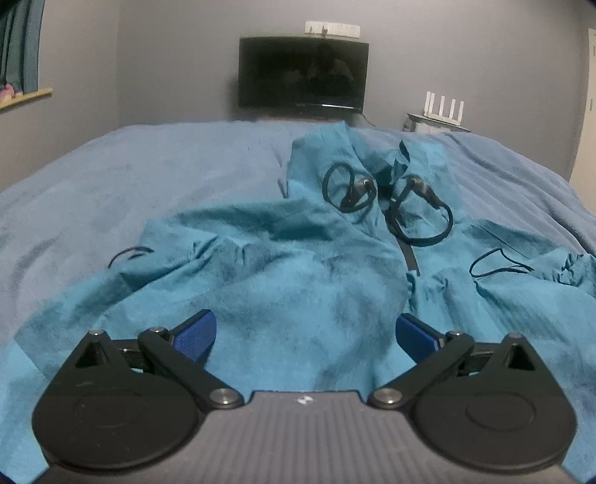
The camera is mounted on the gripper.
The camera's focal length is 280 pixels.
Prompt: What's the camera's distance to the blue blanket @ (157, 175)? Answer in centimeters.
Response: 46.3 centimetres

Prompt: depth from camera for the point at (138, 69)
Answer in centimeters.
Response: 158.3 centimetres

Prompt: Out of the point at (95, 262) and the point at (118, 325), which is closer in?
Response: The point at (118, 325)

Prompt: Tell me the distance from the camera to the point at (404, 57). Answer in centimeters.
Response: 149.9 centimetres

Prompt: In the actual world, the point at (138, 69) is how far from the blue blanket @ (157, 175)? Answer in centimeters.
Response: 201.6 centimetres

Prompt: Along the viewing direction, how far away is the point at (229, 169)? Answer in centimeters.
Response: 49.5 centimetres

